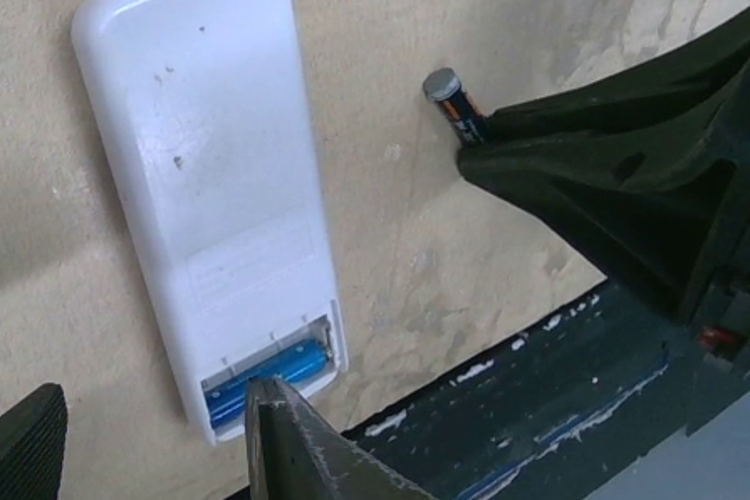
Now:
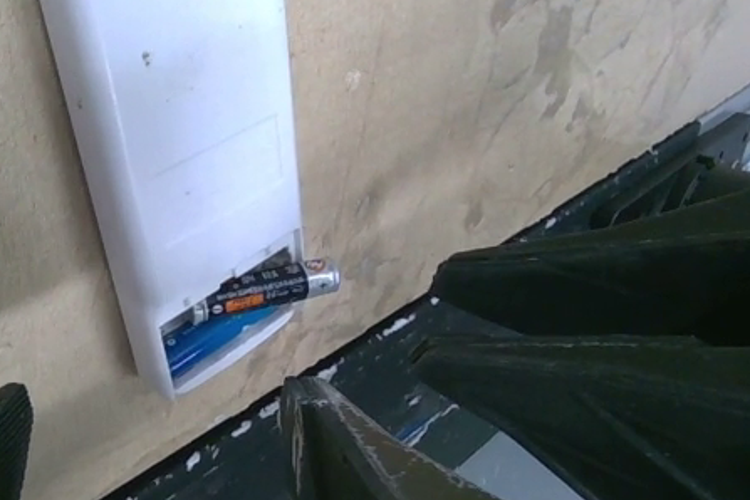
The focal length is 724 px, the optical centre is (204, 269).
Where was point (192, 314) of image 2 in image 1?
[232, 371]
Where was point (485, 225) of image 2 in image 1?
[573, 269]
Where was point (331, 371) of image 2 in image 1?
[400, 416]
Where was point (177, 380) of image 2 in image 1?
[218, 428]
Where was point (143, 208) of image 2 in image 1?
[175, 291]
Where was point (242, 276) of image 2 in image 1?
[280, 339]
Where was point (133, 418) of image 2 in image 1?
[197, 459]
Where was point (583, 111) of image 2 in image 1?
hidden
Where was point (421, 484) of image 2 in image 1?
on the gripper
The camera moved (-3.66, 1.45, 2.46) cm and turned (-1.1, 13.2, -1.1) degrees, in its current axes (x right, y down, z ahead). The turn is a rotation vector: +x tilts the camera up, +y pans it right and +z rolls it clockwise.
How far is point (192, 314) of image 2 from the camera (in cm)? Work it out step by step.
Match in image 1: (232, 371)
Lens distortion: small
Corrected for the turn = (232, 371) rotated by (1.1, -13.2, 1.1) degrees = (62, 357)
Parallax in x = 62 - 192 = -130 px
Pixels from centre = 62 - 204 = -142 px
Depth = (focal length · move right - pixels from centre · move ahead) / parallax = (724 · (-3.66) - (-142) · 2.46) / (-130) = (-2649.84 - (-349.32)) / (-130) = -2300.52 / (-130) = 17.7 cm
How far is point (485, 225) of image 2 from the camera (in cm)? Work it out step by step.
Match in image 1: (573, 269)
Lens distortion: small
Corrected for the turn = (573, 269) rotated by (1.1, -13.2, 1.1) degrees = (382, 261)
Parallax in x = 382 - 485 = -103 px
Pixels from centre = 382 - 204 = 178 px
Depth = (focal length · move right - pixels from centre · move ahead) / parallax = (724 · (-3.66) - 178 · 2.46) / (-103) = (-2649.84 - 437.88) / (-103) = -3087.72 / (-103) = 30.0 cm
